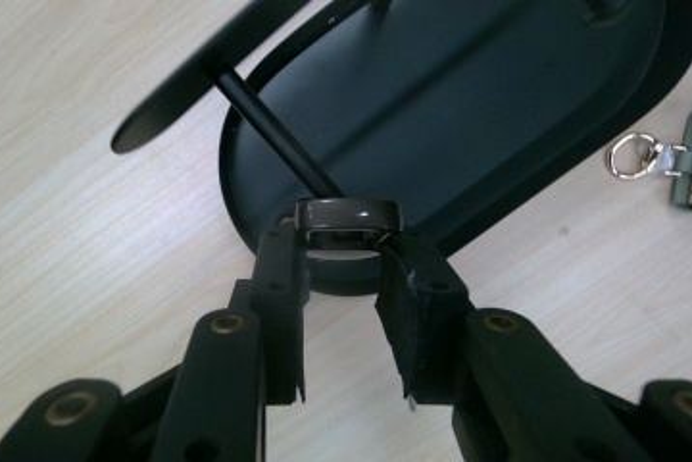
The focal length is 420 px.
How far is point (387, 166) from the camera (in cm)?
26.0
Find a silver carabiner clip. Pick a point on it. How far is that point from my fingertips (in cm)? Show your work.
Where the fingertips would meet: at (339, 255), depth ≈ 11.2 cm
Silver carabiner clip: at (660, 153), depth ≈ 25.4 cm
Ahead = object depth − fingertip depth = 25.4 − 11.2 = 14.2 cm
Right of the fingertips ≈ 21.1 cm
Down from the fingertips ≈ -5.4 cm
Total distance = √(ahead² + right² + down²) = √(14.2² + 21.1² + (-5.4)²) = 26.0 cm
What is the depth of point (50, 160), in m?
0.259
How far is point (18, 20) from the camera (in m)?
0.246
